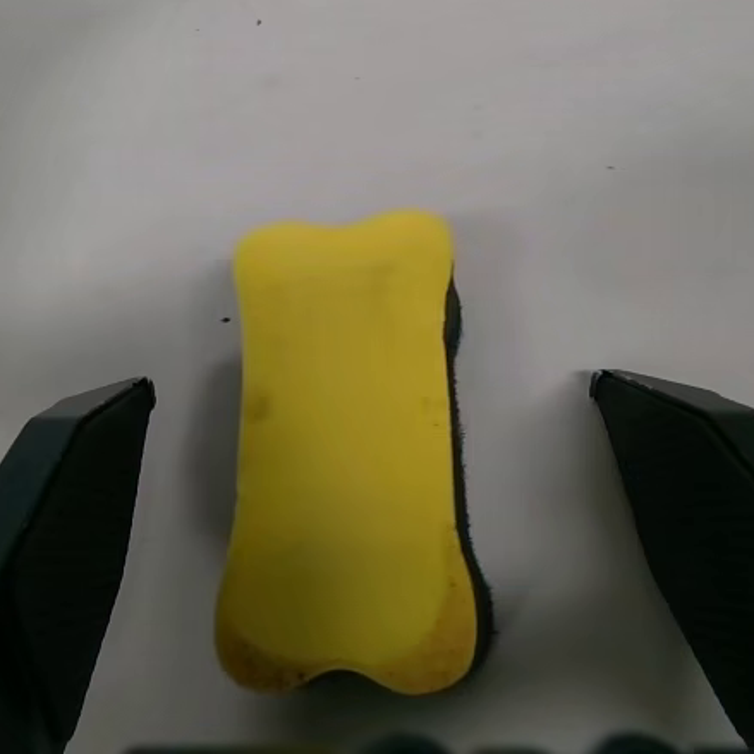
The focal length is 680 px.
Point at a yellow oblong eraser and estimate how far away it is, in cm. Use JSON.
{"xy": [352, 574], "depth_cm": 8.5}
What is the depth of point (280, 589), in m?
0.085
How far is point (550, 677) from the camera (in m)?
0.089
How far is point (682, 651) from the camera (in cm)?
8.7
